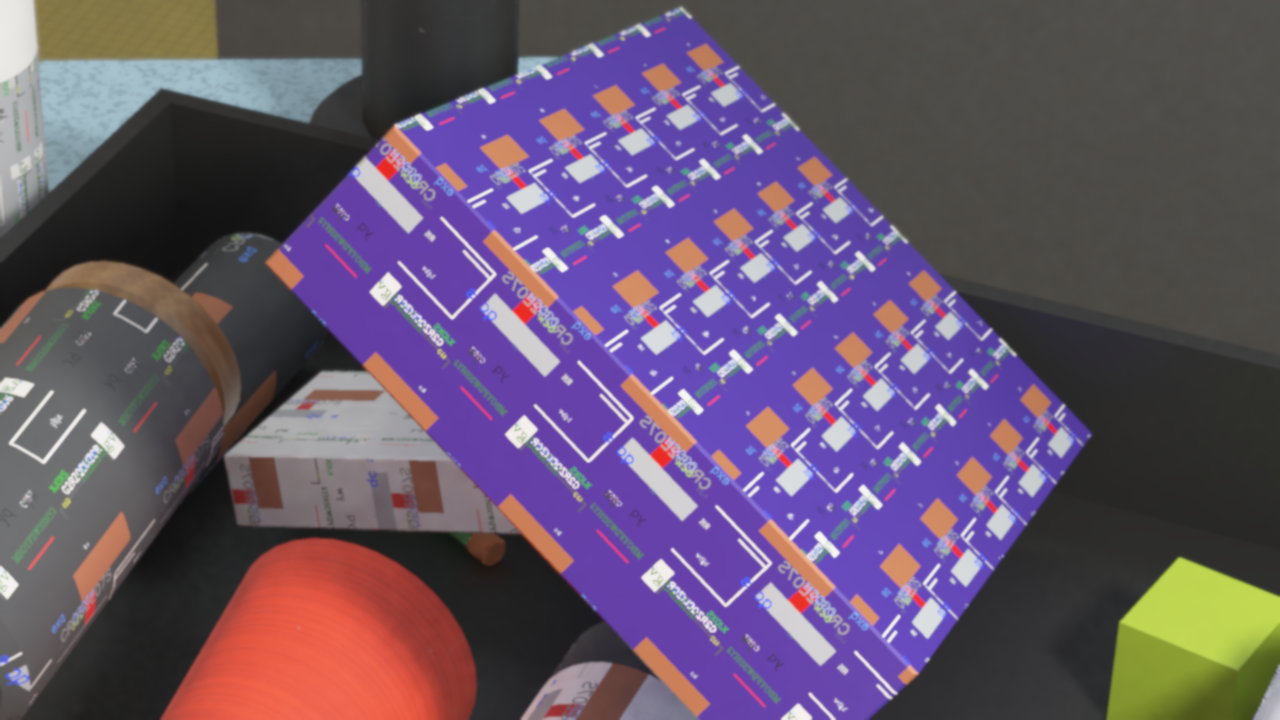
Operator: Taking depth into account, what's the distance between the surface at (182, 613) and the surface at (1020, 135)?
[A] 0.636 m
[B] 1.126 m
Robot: A
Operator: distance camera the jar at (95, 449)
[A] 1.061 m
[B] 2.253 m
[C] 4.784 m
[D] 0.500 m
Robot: A
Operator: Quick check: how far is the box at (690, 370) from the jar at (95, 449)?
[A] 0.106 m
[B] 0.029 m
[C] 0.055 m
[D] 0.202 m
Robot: D
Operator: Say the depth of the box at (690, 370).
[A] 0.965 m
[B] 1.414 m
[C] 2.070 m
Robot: A
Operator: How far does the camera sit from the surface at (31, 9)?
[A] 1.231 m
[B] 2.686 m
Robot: A
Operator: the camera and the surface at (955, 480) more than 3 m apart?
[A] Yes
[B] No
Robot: B
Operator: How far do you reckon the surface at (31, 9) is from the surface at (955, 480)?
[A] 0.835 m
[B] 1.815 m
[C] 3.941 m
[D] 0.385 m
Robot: D
